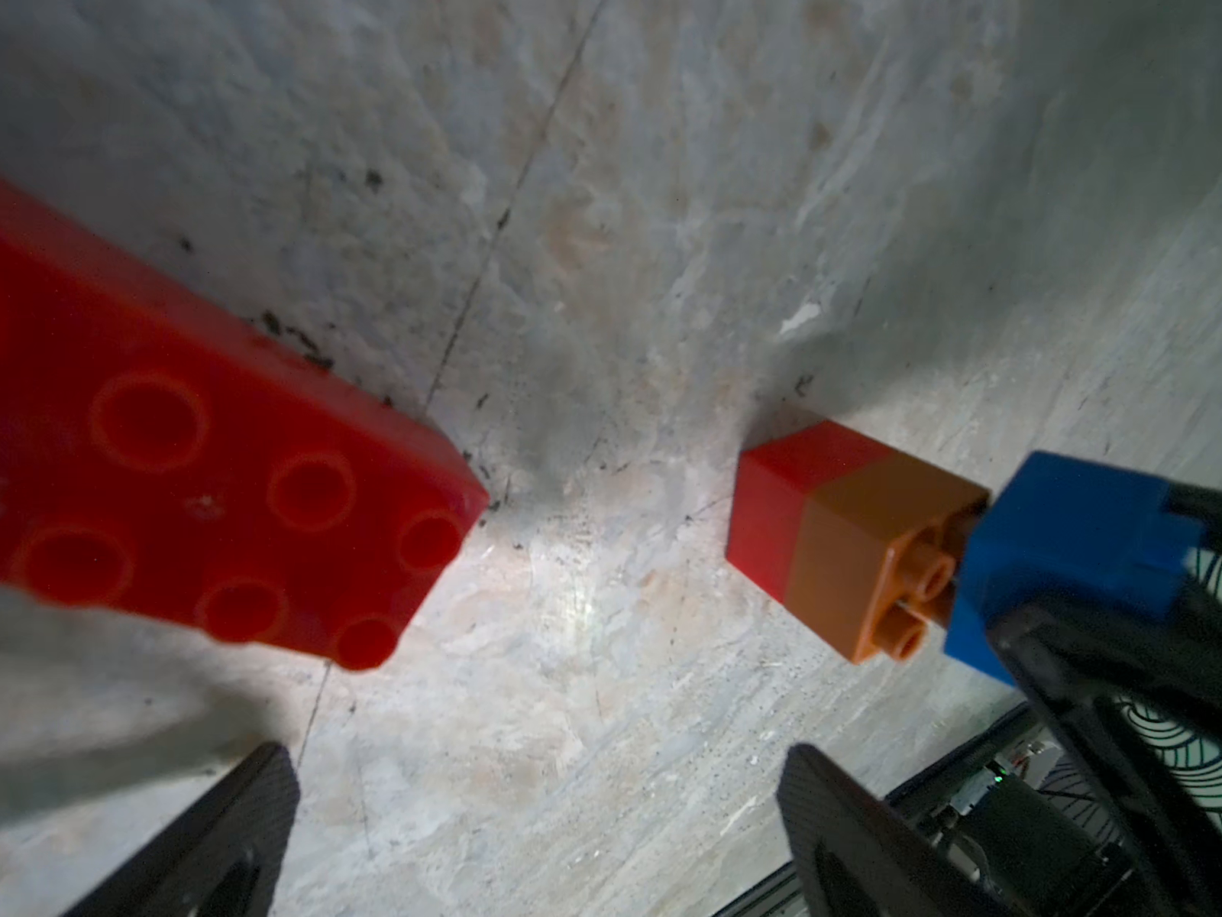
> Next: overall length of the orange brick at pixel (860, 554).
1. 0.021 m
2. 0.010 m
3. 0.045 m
3
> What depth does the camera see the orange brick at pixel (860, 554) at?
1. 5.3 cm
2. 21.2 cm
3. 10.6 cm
3
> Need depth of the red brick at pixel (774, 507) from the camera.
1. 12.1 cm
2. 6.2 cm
1
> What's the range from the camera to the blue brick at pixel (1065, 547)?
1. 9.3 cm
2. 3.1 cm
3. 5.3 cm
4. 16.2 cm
1
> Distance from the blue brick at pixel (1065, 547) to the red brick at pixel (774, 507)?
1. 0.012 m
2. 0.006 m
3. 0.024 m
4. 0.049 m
4
